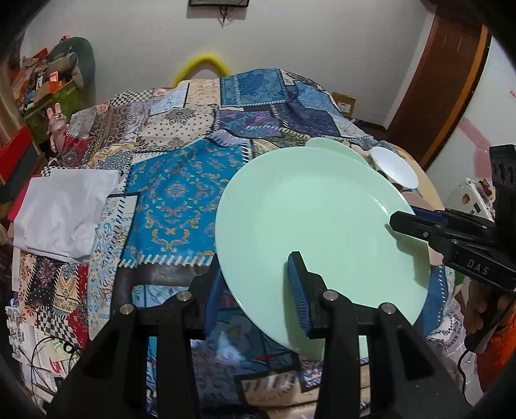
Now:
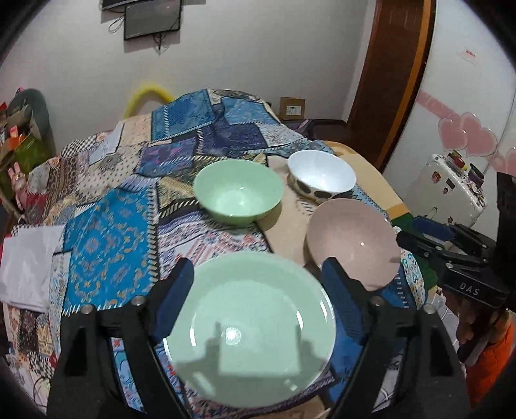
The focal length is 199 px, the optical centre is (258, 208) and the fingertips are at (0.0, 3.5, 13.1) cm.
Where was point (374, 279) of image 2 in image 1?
[432, 260]
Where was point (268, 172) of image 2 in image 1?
[360, 157]
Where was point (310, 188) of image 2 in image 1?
[389, 178]
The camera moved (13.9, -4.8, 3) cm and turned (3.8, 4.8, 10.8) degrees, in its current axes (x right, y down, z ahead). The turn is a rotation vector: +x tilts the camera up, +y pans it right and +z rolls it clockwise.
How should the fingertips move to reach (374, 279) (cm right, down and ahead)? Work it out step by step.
Same point in image 1: (432, 260)
Lens distortion: too large to triangulate
Depth by eye: about 23.5 cm
Right of the camera: about 16.5 cm
Down from the camera: about 10.1 cm
From the fingertips = (right, down, depth) - fingertips = (16.5, 10.1, 23.5) - (0.0, 3.5, 13.1) = (16.5, 6.6, 10.4) cm
Between the fingers? no
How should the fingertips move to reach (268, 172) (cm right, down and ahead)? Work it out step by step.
Same point in image 1: (360, 157)
Lens distortion: too large to triangulate
Depth by eye: about 35.7 cm
Right of the camera = (x - centre x) * depth / focal length = (268 - 258) * 35.7 / 199 = 1.8 cm
Down from the camera = (y - centre y) * depth / focal length = (172 - 208) * 35.7 / 199 = -6.5 cm
From the fingertips = (right, down, depth) - fingertips = (1.8, -6.5, 35.7) - (0.0, 3.5, 13.1) = (1.8, -10.0, 22.6) cm
Between the fingers? no
